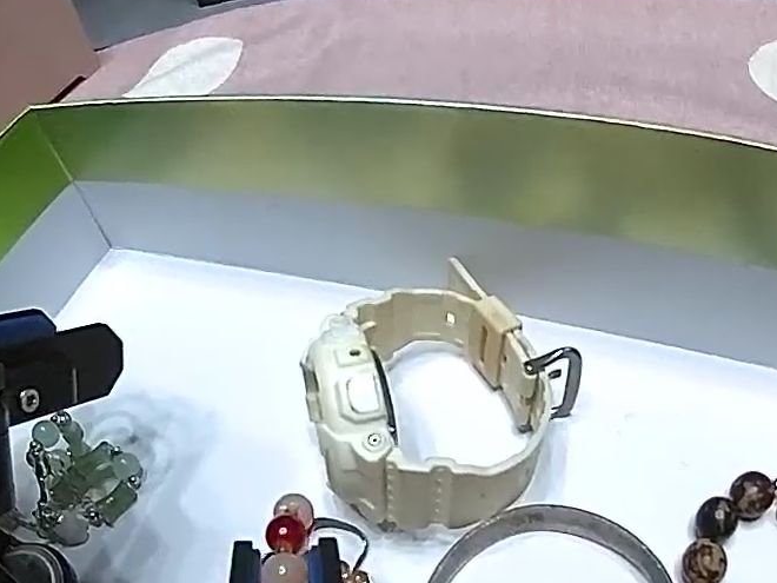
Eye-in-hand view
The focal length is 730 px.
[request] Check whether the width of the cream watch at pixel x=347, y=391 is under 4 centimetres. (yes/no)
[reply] no
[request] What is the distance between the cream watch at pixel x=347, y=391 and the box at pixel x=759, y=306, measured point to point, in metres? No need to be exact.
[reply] 0.11 metres
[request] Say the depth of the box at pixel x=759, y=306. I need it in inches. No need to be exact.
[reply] 6 inches
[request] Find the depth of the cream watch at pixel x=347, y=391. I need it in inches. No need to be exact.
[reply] 6 inches
